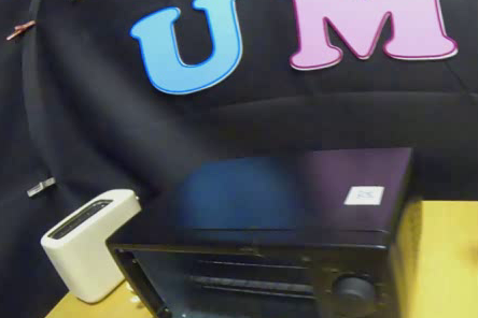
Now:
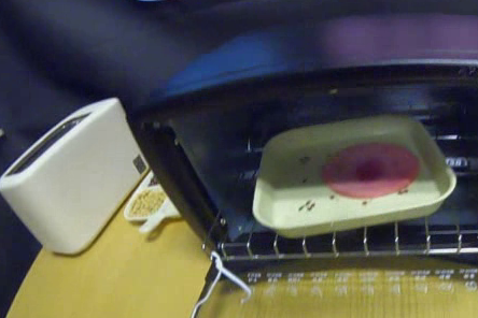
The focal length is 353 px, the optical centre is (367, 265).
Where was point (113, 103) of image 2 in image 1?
[131, 195]
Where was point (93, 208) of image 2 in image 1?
[107, 274]
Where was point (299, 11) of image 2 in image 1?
[287, 120]
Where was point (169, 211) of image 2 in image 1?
hidden
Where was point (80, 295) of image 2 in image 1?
out of view
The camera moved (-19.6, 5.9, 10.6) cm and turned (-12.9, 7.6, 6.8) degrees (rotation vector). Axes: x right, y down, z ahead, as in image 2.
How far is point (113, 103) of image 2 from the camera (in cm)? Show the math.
Same point in image 1: (131, 195)
Lens distortion: too large to triangulate
Depth by eye ~ 35.4 cm
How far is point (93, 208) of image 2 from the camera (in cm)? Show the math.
Same point in image 1: (107, 274)
Lens distortion: too large to triangulate
Depth by eye ~ 37.4 cm
